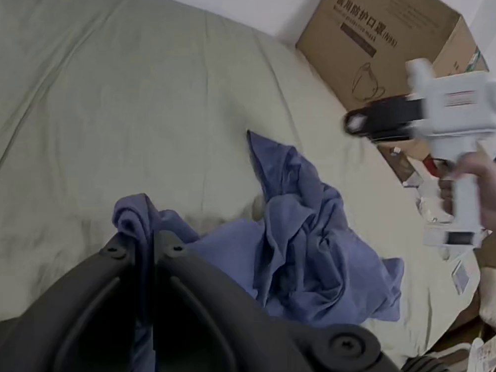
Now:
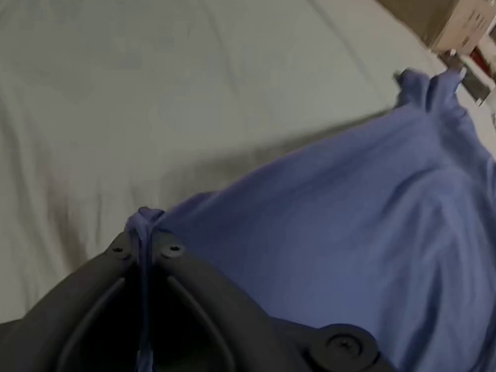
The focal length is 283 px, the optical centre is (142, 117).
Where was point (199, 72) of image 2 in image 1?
[191, 96]
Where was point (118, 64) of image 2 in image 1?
[152, 79]
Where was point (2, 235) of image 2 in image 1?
[87, 121]
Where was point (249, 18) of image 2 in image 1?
[229, 82]
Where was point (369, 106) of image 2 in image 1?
[285, 143]
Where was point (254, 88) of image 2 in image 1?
[216, 112]
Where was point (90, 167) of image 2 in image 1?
[132, 111]
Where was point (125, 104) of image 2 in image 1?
[152, 96]
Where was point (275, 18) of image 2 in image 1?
[245, 87]
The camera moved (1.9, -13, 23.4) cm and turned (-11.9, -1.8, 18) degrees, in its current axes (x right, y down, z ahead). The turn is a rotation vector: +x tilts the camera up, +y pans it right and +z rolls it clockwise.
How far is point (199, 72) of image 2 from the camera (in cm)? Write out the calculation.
Match in image 1: (191, 96)
Lens distortion: small
With the camera's turn undone = (191, 96) rotated by (11.9, 1.8, -18) degrees = (184, 19)
Disparity in y = 19 - 72 = -53 px
Pixels from centre = 19 - 117 = -98 px
Depth = (focal length × move down - pixels from centre × move ahead) / disparity = (283 × (-13) - (-98) × 23.4) / (-53) = (-3679 - (-2293.2)) / (-53) = -1385.8 / (-53) = 26.1 cm
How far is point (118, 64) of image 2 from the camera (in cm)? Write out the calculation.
Match in image 1: (152, 79)
Lens distortion: small
With the camera's turn undone = (152, 79) rotated by (11.9, 1.8, -18) degrees = (139, 15)
Disparity in y = 15 - 64 = -49 px
Pixels from centre = 15 - 117 = -102 px
Depth = (focal length × move down - pixels from centre × move ahead) / disparity = (283 × (-13) - (-102) × 23.4) / (-49) = (-3679 - (-2386.8)) / (-49) = -1292.2 / (-49) = 26.4 cm
